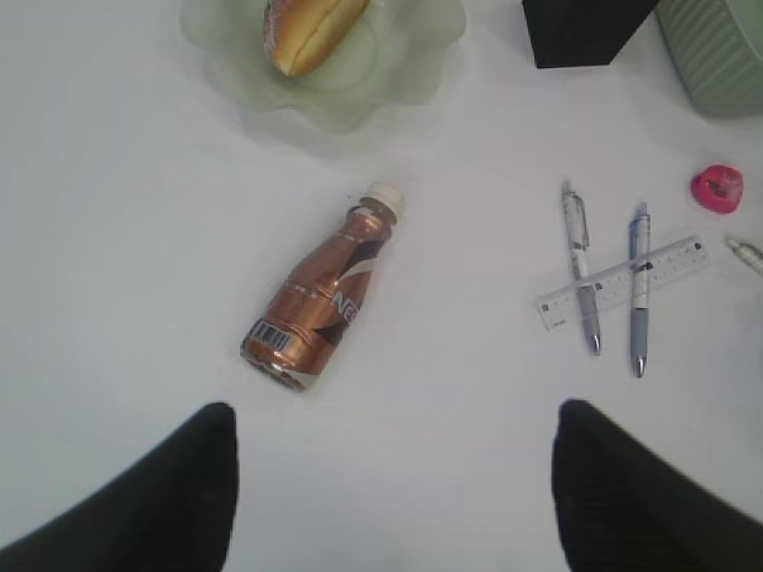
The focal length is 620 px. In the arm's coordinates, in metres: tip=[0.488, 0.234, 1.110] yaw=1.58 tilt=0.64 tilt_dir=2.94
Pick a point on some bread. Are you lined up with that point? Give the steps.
Bread: at (303, 30)
Going straight down, the gripper lands at: (317, 447)
Offset right in the picture ≈ -0.022 m
Offset up in the picture ≈ 0.306 m
Picture right, in the arm's axes = (cos(yaw), sin(yaw)) = (cos(1.58), sin(1.58)) = (-0.009, 1.000)
Picture up, in the arm's axes = (-sin(yaw), cos(yaw)) = (-1.000, -0.009)
Move = offset right × picture right + offset up × picture up = -0.022 × (-0.009, 1.000) + 0.306 × (-1.000, -0.009) = (-0.306, -0.025) m
Target = tip + move = (0.488, 0.234) + (-0.306, -0.025) = (0.182, 0.209) m
Distance to move = √((-0.306)² + (-0.025)²) = 0.307 m
Lined up (within 0.02 m)? 0.307 ≥ 0.02, so no
